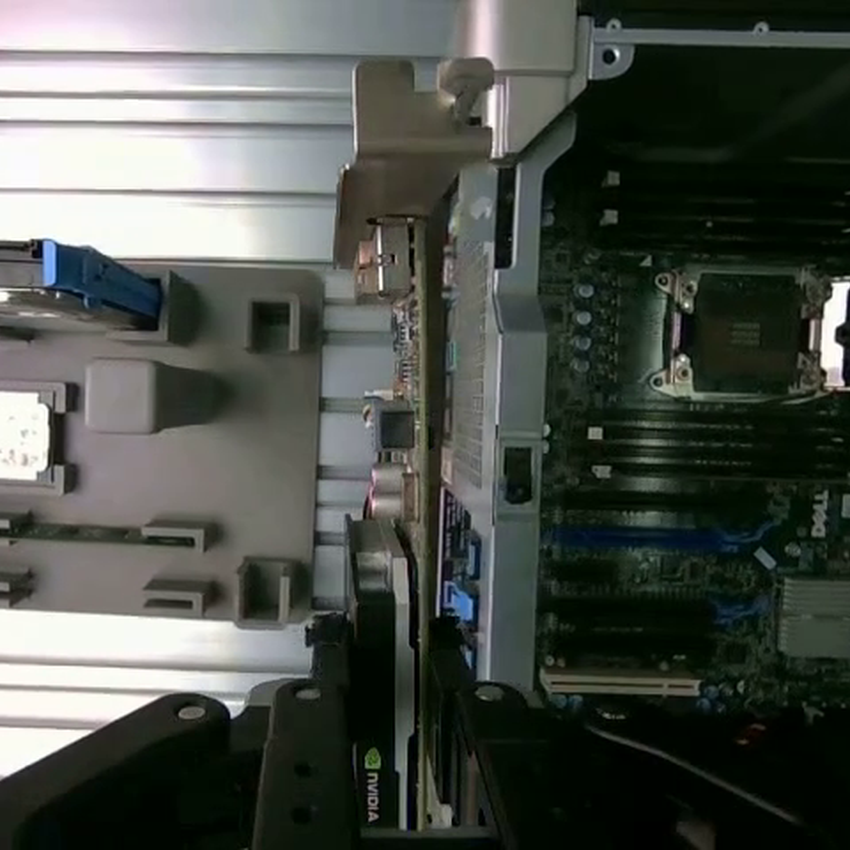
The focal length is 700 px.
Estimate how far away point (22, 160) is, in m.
0.412
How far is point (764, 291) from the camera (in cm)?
38.4
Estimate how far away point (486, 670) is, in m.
0.249
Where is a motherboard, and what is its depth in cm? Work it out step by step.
Position in the image: (730, 549)
Edge pixels: (726, 167), (726, 710)
Size in pixels = 710 − 167 = 543 px
Physical size ≈ 30.7 cm
Distance = focal length × physical size ÷ size in pixels = 700 × 30.7 ÷ 543 = 39.6 cm
